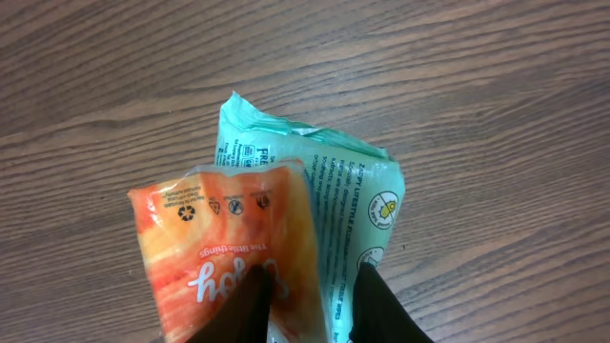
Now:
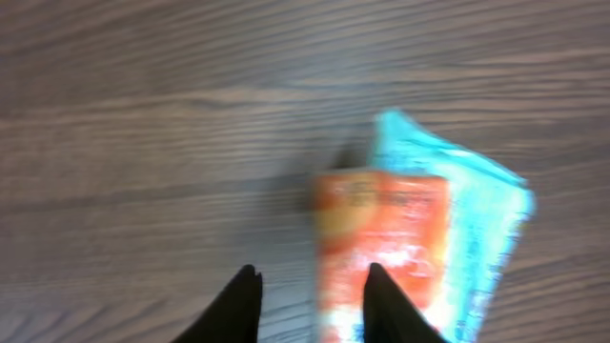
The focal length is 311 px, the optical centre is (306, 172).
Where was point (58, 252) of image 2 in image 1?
out of view
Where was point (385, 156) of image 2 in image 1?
[223, 150]
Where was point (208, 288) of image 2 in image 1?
[138, 324]
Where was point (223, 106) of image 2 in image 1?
[122, 124]
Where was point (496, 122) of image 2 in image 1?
[424, 92]
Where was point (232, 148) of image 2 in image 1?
[139, 168]
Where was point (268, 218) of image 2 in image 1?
hidden
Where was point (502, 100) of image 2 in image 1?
[427, 66]
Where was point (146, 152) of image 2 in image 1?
[50, 187]
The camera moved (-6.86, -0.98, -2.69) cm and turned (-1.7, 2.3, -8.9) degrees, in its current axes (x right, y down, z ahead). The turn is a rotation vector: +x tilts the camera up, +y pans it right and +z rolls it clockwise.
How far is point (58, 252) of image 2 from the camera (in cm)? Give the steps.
Match in image 1: out of view, so can't triangulate
Estimated depth ≈ 25.0 cm
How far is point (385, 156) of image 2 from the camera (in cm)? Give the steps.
Match in image 1: (223, 150)
Lens distortion: small
Corrected for the turn = (223, 150) rotated by (1.7, -2.3, 8.9) degrees = (214, 127)
Parallax in x = 214 - 385 = -171 px
Pixels from centre = 214 - 306 = -92 px
Depth = (focal length · move right - pixels from centre · move ahead) / parallax = (311 · (-6.86) - (-92) · (-2.69)) / (-171) = (-2133.46 - 247.48) / (-171) = -2380.94 / (-171) = 13.9 cm
